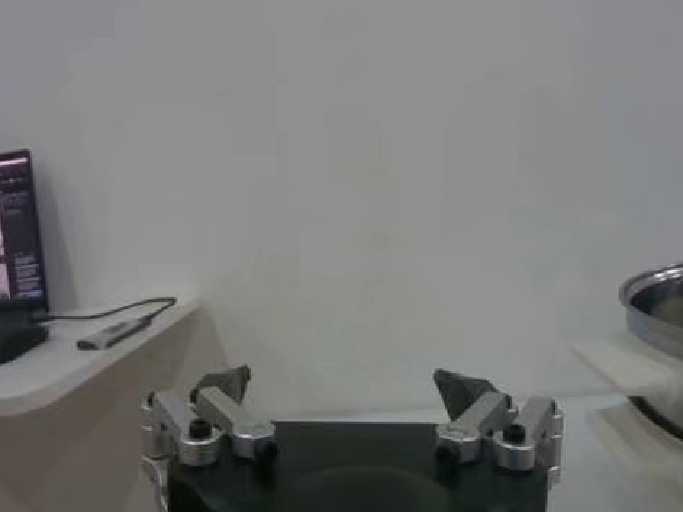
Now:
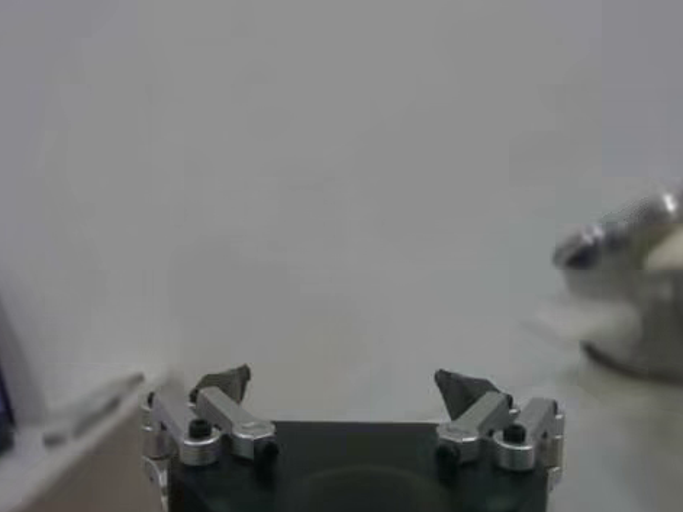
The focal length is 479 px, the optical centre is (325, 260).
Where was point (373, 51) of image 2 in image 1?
[477, 20]
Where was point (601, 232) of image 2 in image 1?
[675, 273]
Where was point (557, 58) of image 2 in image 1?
[675, 70]
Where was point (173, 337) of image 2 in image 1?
[209, 267]
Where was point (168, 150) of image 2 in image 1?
[243, 79]
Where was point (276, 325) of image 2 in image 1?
[311, 279]
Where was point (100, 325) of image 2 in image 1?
[143, 239]
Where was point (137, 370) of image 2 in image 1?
[171, 294]
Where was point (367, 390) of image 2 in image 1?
[385, 363]
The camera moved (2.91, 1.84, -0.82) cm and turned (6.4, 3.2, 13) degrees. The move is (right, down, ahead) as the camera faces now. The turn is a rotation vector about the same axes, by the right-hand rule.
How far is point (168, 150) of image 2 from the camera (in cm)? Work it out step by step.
Match in image 1: (243, 79)
Lens distortion: small
Corrected for the turn = (243, 79) rotated by (-6.4, -3.2, -13) degrees = (186, 161)
Shift in x = 186 − 168 = 18 px
Pixels from centre = 186 − 325 = -139 px
Depth = (focal length × move right − pixels from centre × move ahead) / shift = (479 × 2.91 − (-139) × (-0.82)) / 18 = (1393.89 − 113.98) / 18 = 1279.91 / 18 = 71.1 cm
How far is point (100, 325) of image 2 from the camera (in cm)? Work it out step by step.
Match in image 1: (143, 239)
Lens distortion: small
Corrected for the turn = (143, 239) rotated by (-6.4, -3.2, -13) degrees = (117, 338)
Shift in x = 117 − 100 = 17 px
Pixels from centre = 117 − 325 = -208 px
Depth = (focal length × move right − pixels from centre × move ahead) / shift = (479 × 2.91 − (-208) × (-0.82)) / 17 = (1393.89 − 170.56) / 17 = 1223.33 / 17 = 72.0 cm
